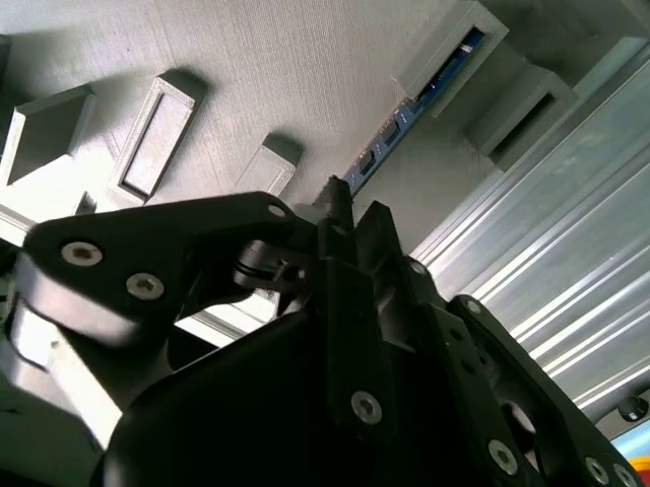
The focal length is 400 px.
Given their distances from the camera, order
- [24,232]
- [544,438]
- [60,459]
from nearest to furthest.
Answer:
[544,438] → [24,232] → [60,459]

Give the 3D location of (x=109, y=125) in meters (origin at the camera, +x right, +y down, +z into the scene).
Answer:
(-0.094, -0.050, 0.175)

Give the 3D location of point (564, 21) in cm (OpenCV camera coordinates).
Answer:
(8.9, -8.1, 14.6)

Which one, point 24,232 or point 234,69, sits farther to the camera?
point 24,232

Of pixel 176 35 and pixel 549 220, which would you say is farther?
pixel 549 220

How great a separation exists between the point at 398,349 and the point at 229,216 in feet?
0.174

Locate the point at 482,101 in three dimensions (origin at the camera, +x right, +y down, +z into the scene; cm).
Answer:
(6.4, -5.6, 16.2)

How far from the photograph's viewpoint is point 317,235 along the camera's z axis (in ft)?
0.397

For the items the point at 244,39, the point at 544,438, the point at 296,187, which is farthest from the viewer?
the point at 296,187

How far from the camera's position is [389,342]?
96 mm

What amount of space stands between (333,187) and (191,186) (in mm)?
76

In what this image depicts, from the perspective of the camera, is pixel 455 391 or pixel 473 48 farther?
pixel 473 48

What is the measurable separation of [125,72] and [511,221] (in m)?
0.186

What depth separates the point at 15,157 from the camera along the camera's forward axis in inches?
5.66

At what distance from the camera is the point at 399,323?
0.107 m

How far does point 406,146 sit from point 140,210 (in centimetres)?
11.9

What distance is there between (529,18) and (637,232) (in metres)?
0.122

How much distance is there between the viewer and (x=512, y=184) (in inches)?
7.31

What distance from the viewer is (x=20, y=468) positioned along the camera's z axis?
1.714m

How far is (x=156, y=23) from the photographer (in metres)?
0.152

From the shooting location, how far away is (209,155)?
0.180 m

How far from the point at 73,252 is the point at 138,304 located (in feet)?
0.055

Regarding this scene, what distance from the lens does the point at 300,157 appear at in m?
0.179
